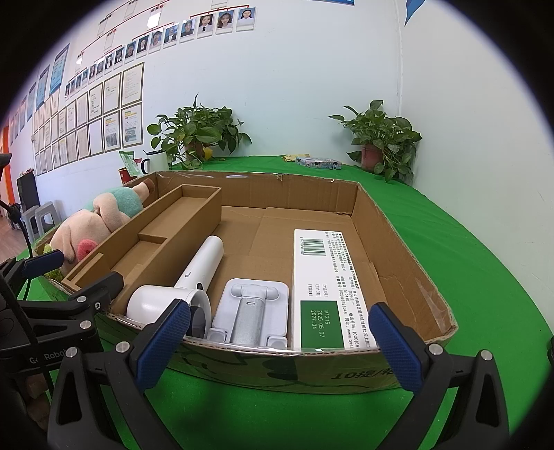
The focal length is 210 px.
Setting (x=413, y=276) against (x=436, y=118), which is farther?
(x=436, y=118)

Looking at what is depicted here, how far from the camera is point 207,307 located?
15.8cm

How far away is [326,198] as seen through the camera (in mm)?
411

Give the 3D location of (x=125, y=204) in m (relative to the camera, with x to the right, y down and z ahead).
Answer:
(-0.210, -0.046, 0.229)

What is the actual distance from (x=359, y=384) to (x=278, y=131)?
122.3 centimetres

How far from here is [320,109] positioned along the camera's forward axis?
102.0 centimetres

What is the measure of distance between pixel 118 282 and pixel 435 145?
100.8 cm

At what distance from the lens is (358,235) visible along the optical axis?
35.1 centimetres

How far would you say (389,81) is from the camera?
86.4cm

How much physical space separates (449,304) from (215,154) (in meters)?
1.247

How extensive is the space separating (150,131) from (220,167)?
407 mm

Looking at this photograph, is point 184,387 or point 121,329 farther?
point 184,387

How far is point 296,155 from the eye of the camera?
1078 mm

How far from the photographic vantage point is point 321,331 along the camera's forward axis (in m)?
0.142

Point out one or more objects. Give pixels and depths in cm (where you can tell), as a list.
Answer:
- cardboard box (409, 277): 17.7 cm
- white fan (187, 284)

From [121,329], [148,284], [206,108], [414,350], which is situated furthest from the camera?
[206,108]

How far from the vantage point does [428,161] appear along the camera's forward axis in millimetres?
699

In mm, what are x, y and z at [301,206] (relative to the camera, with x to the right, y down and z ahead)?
(44, -64, 424)
